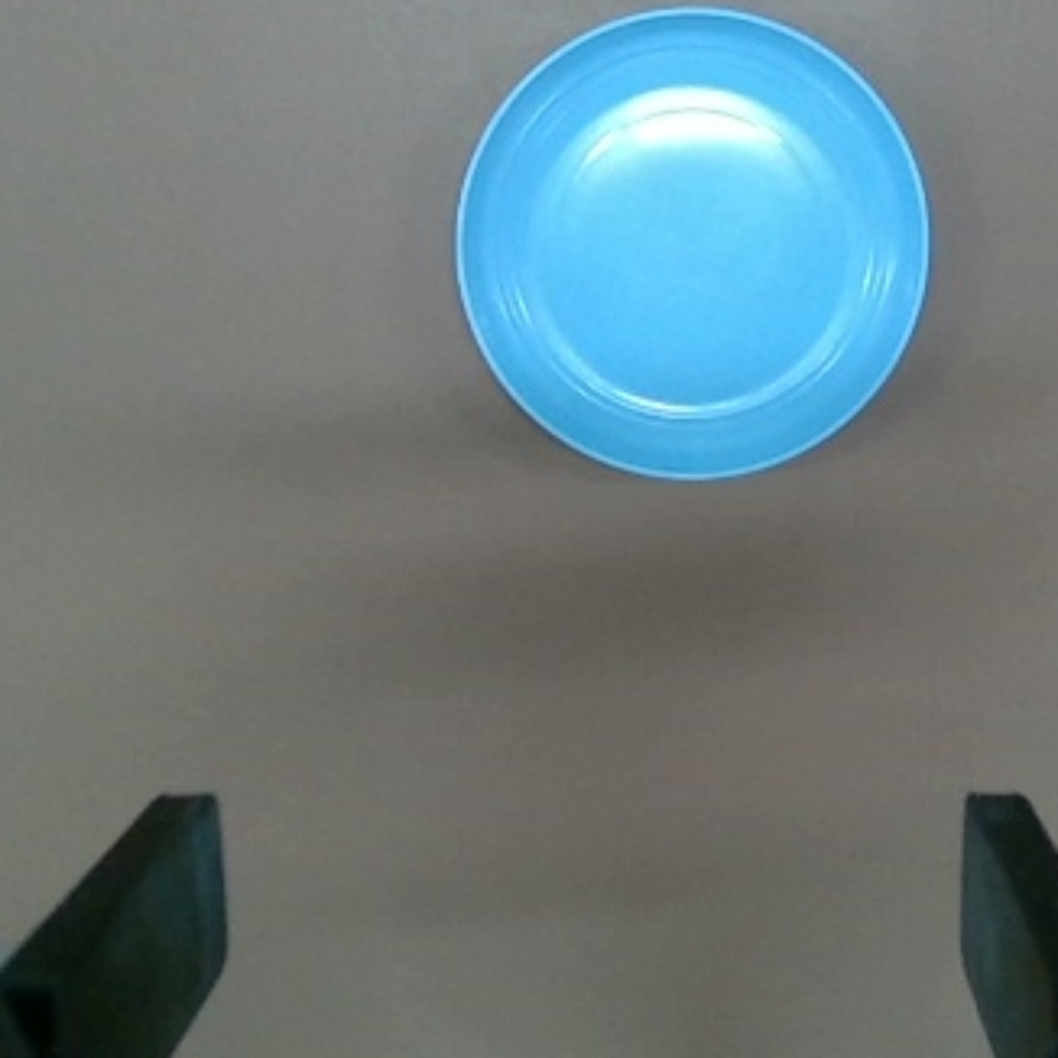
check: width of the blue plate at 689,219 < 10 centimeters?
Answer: No
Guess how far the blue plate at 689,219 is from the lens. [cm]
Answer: It's 54 centimeters away.
